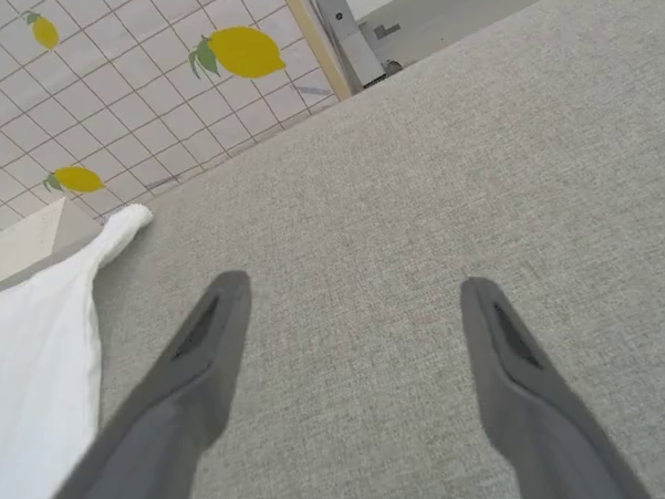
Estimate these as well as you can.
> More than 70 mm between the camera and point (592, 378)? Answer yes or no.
yes
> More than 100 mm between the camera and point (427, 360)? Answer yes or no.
yes
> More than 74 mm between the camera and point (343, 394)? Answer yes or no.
yes
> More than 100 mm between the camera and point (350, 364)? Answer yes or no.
yes
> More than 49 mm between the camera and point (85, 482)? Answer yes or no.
yes
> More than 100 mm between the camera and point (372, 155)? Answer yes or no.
yes
